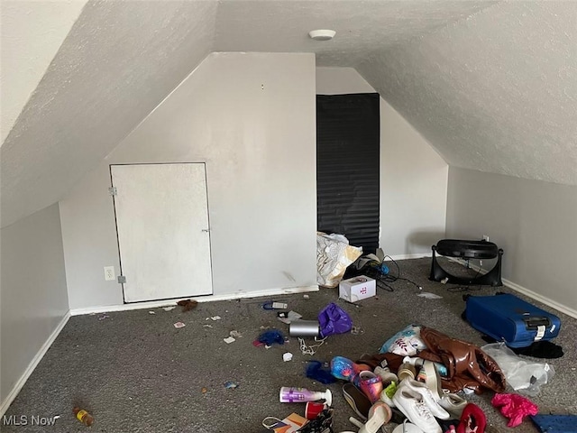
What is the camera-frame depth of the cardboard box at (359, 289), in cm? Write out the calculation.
Opposite edges: (338, 294), (376, 283)
Real span across the view ~ 34.8 cm
Apparent span = sqrt((376 - 338)**2 + (294 - 283)**2) = 40 px
Focal length ~ 410 px
Depth = focal length * real span / apparent span = 410 * 34.8 / 40 = 356.7 cm
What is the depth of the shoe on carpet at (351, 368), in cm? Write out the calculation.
Opposite edges: (333, 357), (369, 370)
Real span across the view ~ 21.8 cm
Apparent span = sqrt((369 - 333)**2 + (370 - 357)**2) = 38 px
Depth = focal length * real span / apparent span = 410 * 21.8 / 38 = 235.2 cm
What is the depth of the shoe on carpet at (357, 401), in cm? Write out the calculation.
Opposite edges: (343, 385), (367, 416)
Real span across the view ~ 21.2 cm
Apparent span = sqrt((367 - 343)**2 + (416 - 385)**2) = 39 px
Depth = focal length * real span / apparent span = 410 * 21.2 / 39 = 222.9 cm
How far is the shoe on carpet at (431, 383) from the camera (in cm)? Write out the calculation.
Opposite edges: (429, 361), (436, 400)
Real span across the view ~ 21.5 cm
Apparent span = sqrt((436 - 429)**2 + (400 - 361)**2) = 40 px
Depth = focal length * real span / apparent span = 410 * 21.5 / 40 = 220.4 cm
